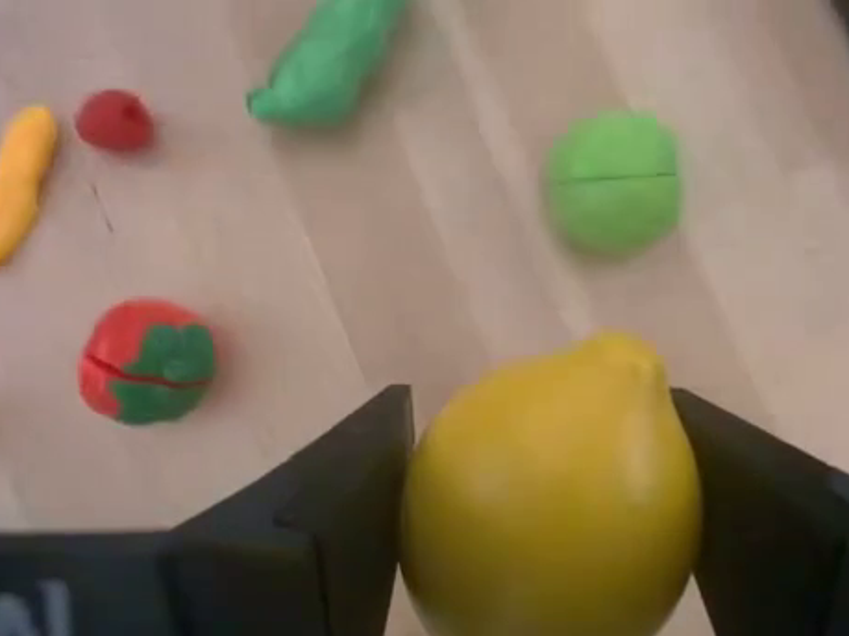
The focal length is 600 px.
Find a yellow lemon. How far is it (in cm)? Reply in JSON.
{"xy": [550, 511], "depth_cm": 7.5}
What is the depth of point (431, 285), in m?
0.233
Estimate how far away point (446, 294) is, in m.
0.233
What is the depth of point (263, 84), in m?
0.242
